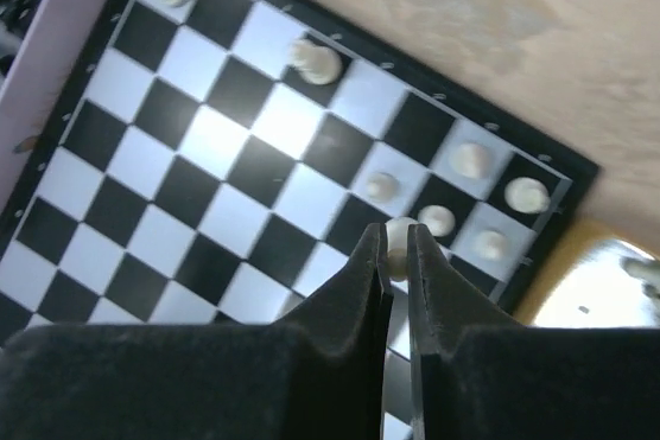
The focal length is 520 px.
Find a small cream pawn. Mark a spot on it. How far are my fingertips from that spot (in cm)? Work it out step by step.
Where the fingertips would meet: pixel (398, 234), depth ≈ 15.0 cm
Small cream pawn: pixel (315, 61), depth ≈ 26.2 cm
Forward = object depth − fingertip depth = 26.2 − 15.0 = 11.2 cm
Right of the fingertips ≈ -4.3 cm
Down from the fingertips ≈ -7.6 cm
Total distance = √(forward² + right² + down²) = √(11.2² + (-4.3)² + (-7.6)²) = 14.2 cm
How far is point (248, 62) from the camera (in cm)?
27.8
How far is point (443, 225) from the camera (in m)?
0.271
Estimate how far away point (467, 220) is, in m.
0.273
